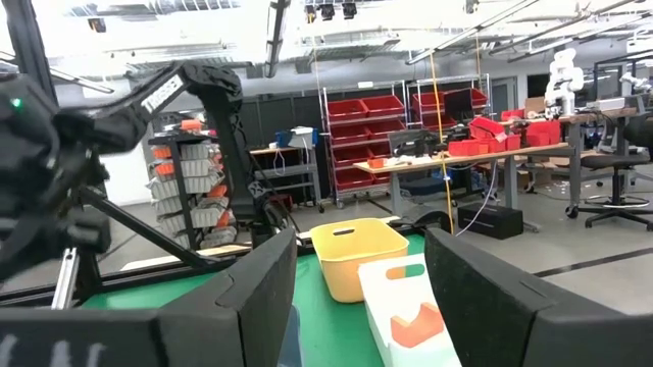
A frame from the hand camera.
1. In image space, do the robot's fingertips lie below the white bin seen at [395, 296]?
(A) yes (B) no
(B)
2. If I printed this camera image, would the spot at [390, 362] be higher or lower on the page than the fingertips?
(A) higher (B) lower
(B)
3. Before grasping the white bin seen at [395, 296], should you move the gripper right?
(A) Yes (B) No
(A)
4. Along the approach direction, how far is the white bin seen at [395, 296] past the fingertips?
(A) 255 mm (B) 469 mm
(A)
